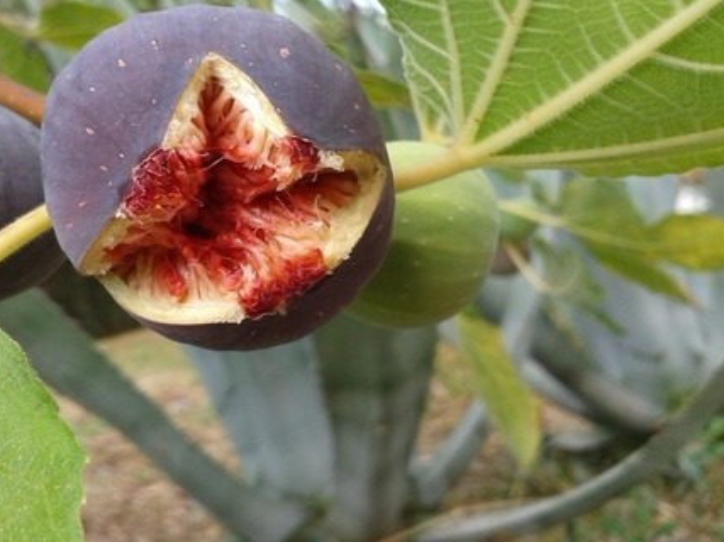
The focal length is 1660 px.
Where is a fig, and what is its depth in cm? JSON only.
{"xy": [216, 175], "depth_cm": 24.6}
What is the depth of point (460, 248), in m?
0.300
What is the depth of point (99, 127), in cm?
23.3
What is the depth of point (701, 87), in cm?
24.6
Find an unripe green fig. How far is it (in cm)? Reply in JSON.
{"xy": [433, 246], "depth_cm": 29.5}
